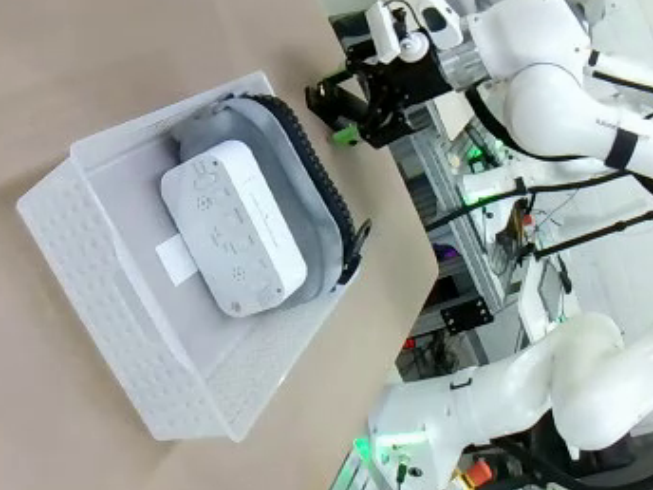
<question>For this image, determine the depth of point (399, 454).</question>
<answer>101.3 cm</answer>
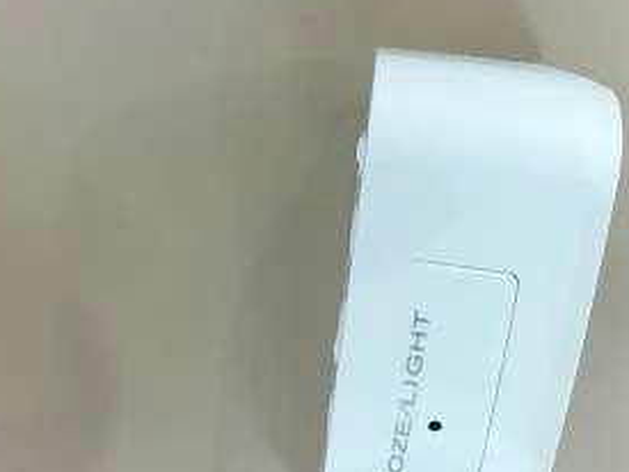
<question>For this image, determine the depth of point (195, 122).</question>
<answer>21.3 cm</answer>
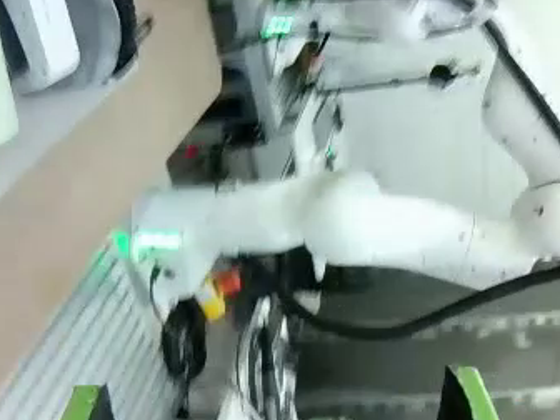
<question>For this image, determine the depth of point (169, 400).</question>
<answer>106.3 cm</answer>
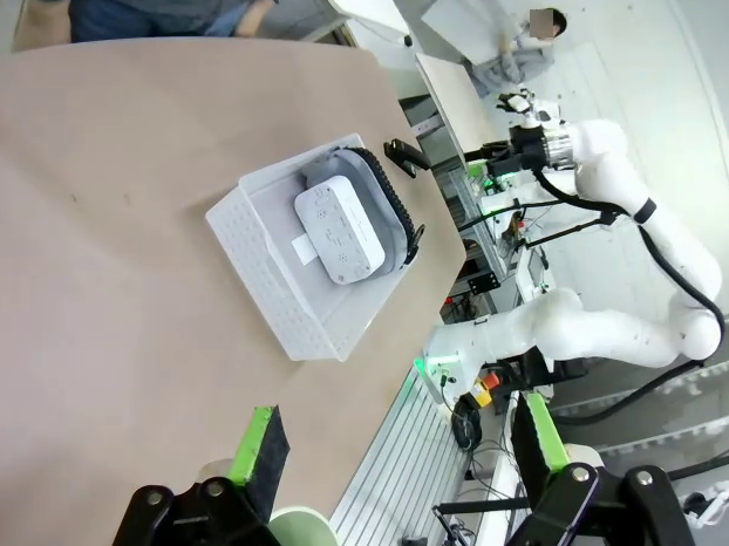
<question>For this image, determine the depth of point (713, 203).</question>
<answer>262.3 cm</answer>
